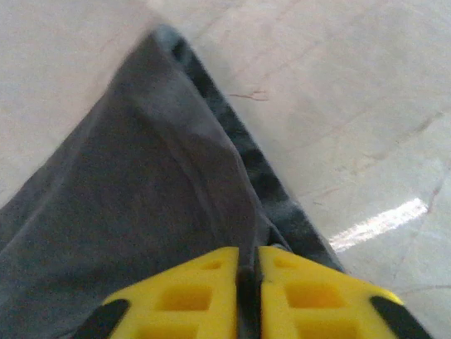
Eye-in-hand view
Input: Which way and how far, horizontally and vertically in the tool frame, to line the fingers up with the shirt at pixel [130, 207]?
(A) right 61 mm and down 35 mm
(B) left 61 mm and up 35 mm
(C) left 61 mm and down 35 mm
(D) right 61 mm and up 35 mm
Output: C
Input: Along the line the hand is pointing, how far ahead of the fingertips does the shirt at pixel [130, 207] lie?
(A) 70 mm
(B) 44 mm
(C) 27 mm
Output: A
